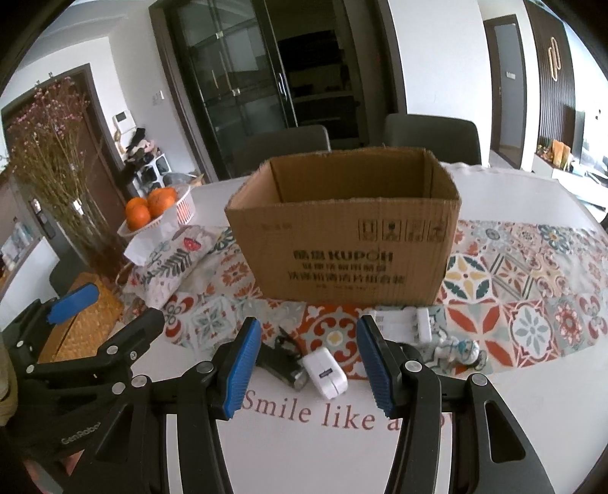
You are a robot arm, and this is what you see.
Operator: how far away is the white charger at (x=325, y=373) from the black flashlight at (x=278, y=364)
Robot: 5.8 cm
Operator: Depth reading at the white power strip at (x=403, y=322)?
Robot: 25.3 cm
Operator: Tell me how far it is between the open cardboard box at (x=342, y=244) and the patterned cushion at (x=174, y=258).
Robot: 31.7 cm
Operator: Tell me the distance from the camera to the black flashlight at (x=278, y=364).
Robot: 23.0 cm
